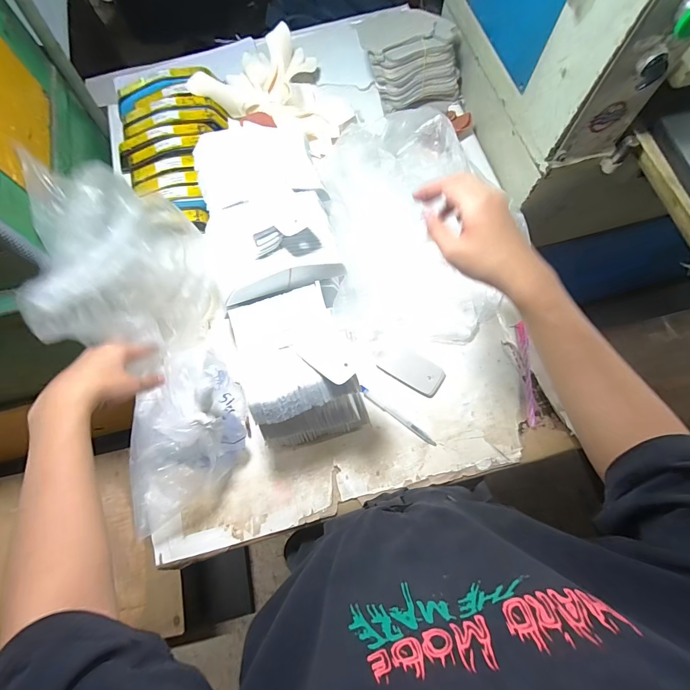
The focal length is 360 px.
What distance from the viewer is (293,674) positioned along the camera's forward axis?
9.84 inches

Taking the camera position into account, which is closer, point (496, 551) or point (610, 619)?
point (610, 619)

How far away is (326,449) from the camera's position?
562 mm

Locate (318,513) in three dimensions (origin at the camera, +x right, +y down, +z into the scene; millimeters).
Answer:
(-39, 248, 526)

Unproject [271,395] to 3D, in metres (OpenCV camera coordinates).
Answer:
(-0.089, 0.061, 0.434)

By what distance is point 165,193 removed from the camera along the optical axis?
663 millimetres

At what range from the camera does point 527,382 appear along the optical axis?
568 mm

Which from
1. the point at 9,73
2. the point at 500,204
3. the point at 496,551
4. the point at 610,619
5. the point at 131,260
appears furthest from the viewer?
the point at 9,73

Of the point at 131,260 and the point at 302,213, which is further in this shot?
the point at 302,213

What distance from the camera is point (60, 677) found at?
0.237m

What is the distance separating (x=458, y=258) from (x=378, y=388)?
0.277 m

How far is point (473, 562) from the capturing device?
0.955ft

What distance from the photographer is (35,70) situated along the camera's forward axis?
62.0cm

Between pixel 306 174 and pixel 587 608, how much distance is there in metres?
0.600

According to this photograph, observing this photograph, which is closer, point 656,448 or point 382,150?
point 656,448

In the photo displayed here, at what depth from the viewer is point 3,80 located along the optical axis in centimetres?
52.2

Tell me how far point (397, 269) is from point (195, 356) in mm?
361

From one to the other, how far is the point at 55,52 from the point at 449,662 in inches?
39.98

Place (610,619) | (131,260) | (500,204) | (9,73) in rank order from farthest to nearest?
(9,73), (131,260), (500,204), (610,619)

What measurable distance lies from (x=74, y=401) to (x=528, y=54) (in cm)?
74.6

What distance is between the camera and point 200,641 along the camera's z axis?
1.184 m

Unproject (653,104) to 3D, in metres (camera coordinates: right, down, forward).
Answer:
(0.423, -0.329, 0.489)

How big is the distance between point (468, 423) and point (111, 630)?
1.575 ft
